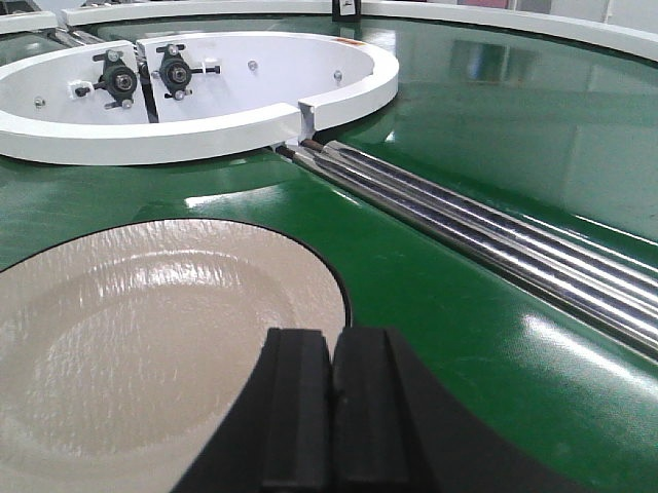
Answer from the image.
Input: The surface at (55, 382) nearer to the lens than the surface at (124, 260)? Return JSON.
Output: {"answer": true}
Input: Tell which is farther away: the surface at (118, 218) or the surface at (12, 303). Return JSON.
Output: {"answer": "surface at (118, 218)"}
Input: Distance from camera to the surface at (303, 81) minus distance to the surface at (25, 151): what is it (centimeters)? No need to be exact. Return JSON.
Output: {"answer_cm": 47}
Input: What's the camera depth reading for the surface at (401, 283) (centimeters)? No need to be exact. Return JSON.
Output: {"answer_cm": 37}
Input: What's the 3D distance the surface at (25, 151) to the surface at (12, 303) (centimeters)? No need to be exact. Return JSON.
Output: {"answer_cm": 33}
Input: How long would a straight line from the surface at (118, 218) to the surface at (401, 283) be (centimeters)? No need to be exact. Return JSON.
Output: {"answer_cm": 26}
